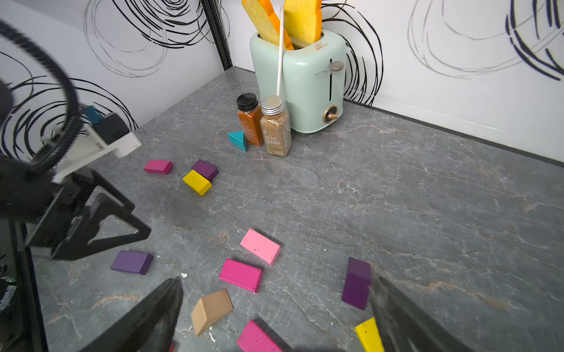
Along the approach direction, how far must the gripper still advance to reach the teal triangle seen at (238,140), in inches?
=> Roughly 15 inches
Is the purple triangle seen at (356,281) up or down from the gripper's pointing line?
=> Down
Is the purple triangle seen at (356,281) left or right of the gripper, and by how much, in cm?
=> 10 centimeters right
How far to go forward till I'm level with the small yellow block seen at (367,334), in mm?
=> Roughly 67 millimeters
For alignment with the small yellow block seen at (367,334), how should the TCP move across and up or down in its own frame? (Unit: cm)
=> 11 centimeters right, 17 centimeters down
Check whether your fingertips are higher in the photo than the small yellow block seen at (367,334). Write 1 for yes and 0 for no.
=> 1
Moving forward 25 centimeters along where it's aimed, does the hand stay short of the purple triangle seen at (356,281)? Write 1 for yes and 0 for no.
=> 0
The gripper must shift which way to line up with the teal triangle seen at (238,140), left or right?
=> Left
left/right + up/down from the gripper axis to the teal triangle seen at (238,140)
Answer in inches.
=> 4 inches left, 2 inches down
